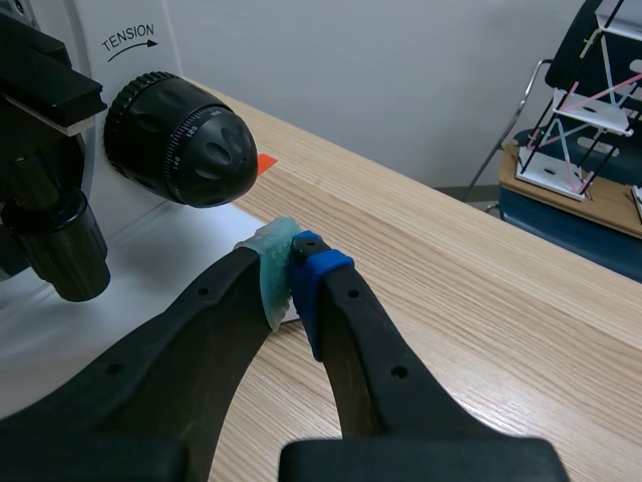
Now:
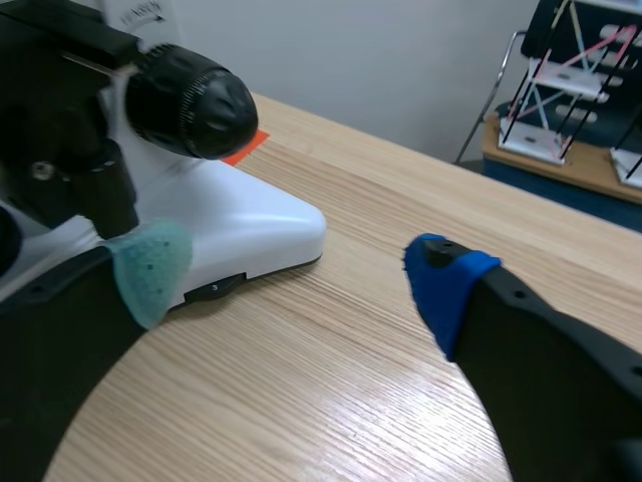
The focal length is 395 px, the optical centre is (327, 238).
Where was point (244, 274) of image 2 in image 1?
hidden
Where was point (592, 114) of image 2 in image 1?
[616, 150]
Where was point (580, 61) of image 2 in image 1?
[607, 96]
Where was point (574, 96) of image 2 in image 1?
[598, 129]
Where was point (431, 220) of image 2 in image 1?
[445, 270]
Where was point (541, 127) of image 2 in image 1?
[562, 159]
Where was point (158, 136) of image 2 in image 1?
[140, 178]
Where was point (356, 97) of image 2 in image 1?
[372, 115]
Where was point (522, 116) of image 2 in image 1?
[542, 147]
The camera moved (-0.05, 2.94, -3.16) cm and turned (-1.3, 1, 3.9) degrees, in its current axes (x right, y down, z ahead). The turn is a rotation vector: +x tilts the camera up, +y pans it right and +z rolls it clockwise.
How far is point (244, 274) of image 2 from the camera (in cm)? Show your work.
In image 1: hidden, so can't triangulate
Depth ≈ 27.3 cm
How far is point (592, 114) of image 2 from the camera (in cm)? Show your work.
In image 1: (616, 150)
Lens distortion: small
Corrected for the turn = (616, 150) rotated by (1.3, -1, -3.9) degrees = (600, 123)
Disparity in y = 123 - 114 = 9 px, too small to triangulate
Depth ≈ 95.1 cm
